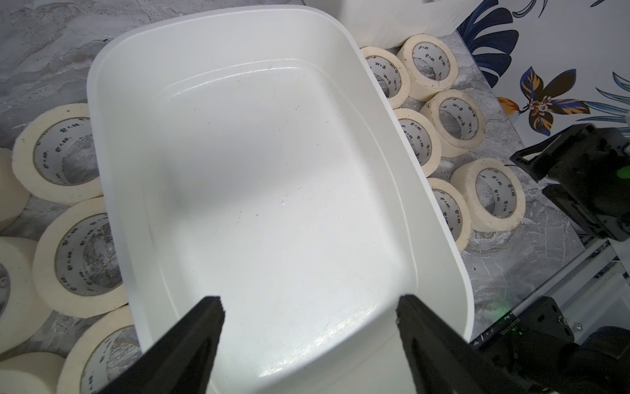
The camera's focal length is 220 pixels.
Prompt: What's the left-right separation from the fingertips to the roll at (495,177)?
Response: right: 32.3 cm

Prompt: What's the approach-axis offset to the roll at (495,177) from the fingertips?
Response: 28.5 cm

